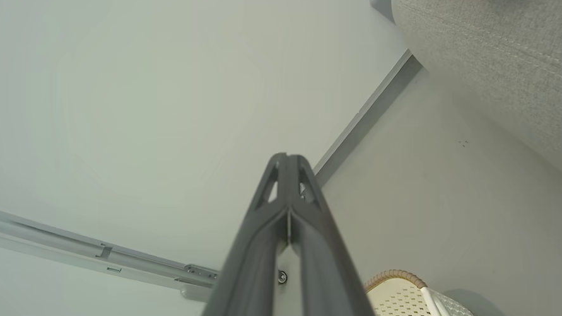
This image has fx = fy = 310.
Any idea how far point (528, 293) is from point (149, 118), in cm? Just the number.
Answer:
76.2
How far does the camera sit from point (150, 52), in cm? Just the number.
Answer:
64.2
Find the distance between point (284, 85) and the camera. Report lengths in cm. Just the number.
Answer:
71.5
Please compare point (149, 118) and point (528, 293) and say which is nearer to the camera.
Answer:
point (528, 293)
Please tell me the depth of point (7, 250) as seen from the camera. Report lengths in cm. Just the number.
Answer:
68.0
